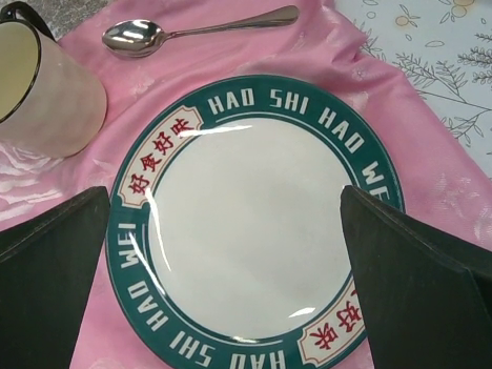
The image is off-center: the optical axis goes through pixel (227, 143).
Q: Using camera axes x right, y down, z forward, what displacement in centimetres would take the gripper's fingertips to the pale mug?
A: -17.2, -6.8, 16.6
